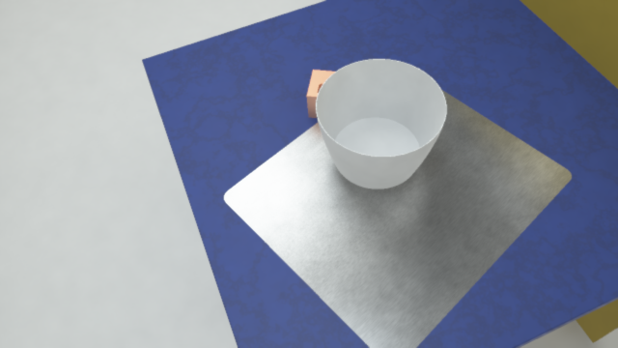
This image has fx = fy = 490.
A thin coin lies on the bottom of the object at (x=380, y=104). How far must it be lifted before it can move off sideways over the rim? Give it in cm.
13
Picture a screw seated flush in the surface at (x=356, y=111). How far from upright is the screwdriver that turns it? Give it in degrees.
75
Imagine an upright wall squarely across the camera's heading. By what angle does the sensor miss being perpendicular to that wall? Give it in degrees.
34
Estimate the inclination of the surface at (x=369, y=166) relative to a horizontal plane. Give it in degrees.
81
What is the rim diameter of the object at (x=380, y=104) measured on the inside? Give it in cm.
22
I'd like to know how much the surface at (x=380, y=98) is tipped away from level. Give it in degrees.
77
